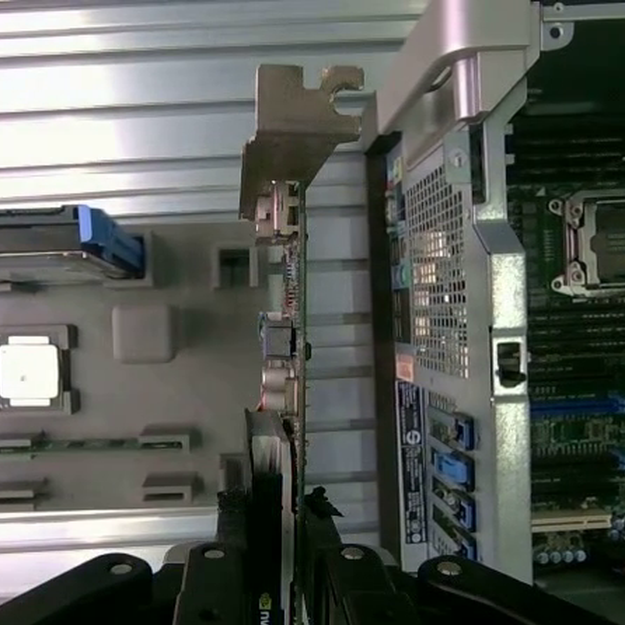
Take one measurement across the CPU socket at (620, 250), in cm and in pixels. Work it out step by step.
Physical size ≈ 7.4 cm
Endpoints: (618, 189), (622, 294)
Size in the image = sqrt((622 - 618)^2 + (294 - 189)^2) = 105 px
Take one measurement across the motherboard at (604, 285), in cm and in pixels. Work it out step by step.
Physical size ≈ 30.3 cm
Endpoints: (601, 119), (610, 544)
Size in the image = sqrt((610 - 601)^2 + (544 - 119)^2) = 425 px
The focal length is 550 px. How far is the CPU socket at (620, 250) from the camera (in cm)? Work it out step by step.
Distance = focal length * physical size / size in the image = 550 * 7.4 / 105 = 38.8 cm
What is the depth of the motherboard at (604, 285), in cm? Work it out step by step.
Distance = focal length * physical size / size in the image = 550 * 30.3 / 425 = 39.2 cm
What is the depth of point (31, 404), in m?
0.39
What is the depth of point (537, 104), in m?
0.37
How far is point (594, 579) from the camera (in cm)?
38.4
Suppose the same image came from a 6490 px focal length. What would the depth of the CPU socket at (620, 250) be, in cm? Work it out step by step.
Distance = focal length * physical size / size in the image = 6490 * 7.4 / 105 = 457.4 cm
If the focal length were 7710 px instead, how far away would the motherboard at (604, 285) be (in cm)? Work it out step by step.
Distance = focal length * physical size / size in the image = 7710 * 30.3 / 425 = 549.7 cm
